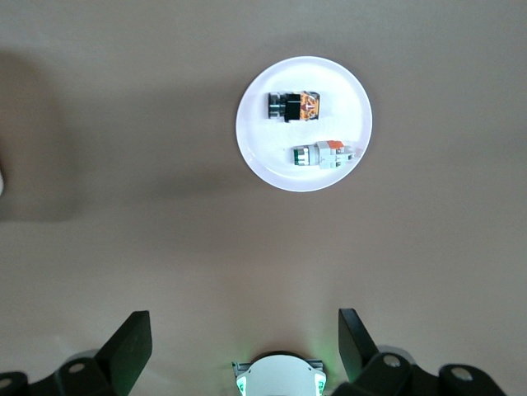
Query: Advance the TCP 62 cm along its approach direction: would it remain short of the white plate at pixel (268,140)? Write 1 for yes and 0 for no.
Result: 0
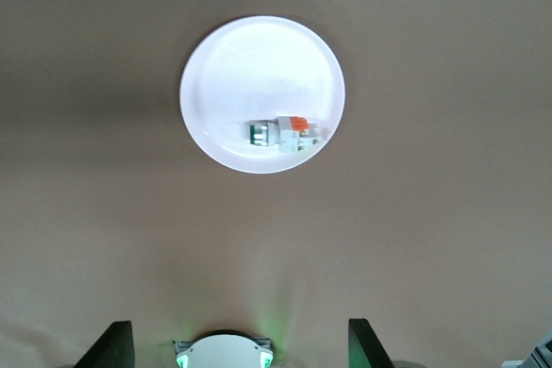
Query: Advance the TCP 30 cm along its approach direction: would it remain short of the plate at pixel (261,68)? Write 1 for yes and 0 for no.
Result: 0
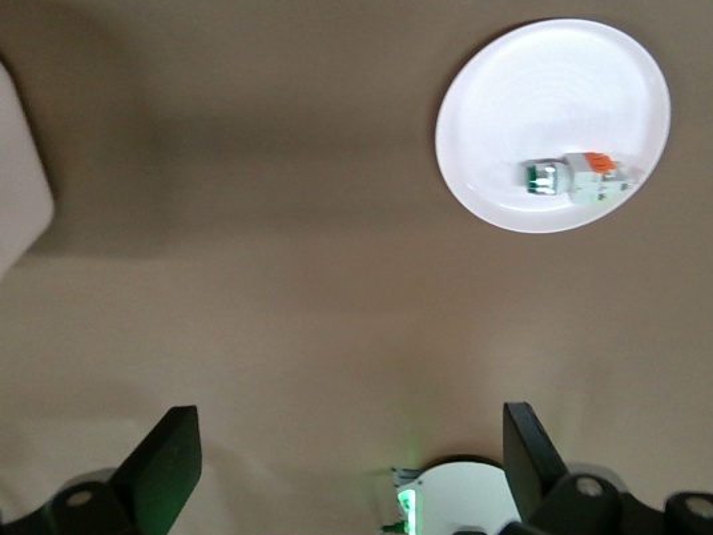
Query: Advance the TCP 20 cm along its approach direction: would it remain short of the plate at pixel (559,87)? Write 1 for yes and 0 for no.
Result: 1
